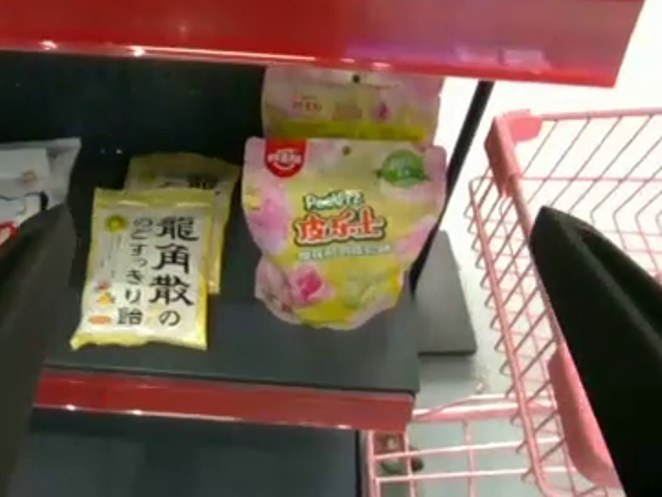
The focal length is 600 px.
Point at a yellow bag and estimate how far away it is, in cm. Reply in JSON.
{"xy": [142, 304], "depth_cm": 59.6}
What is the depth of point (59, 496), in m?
0.88
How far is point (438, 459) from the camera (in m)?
1.01
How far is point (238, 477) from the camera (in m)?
0.90
